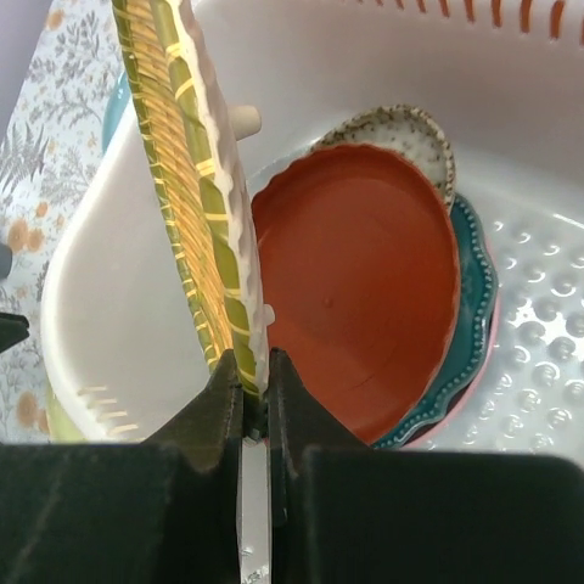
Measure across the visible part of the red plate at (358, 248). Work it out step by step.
Real size ≈ 15.7 cm
Edges: (344, 145), (381, 437)
Size in the image = √((381 - 344)² + (437 - 145)²) = 294 px
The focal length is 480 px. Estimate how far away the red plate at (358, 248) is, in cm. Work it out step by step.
Depth = focal length × real size / size in the image = 480 × 15.7 / 294 = 25.6 cm
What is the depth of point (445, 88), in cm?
24.0
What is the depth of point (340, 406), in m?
0.259
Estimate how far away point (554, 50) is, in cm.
17.9
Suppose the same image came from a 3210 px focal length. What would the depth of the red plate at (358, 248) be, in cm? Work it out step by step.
Depth = focal length × real size / size in the image = 3210 × 15.7 / 294 = 171.4 cm
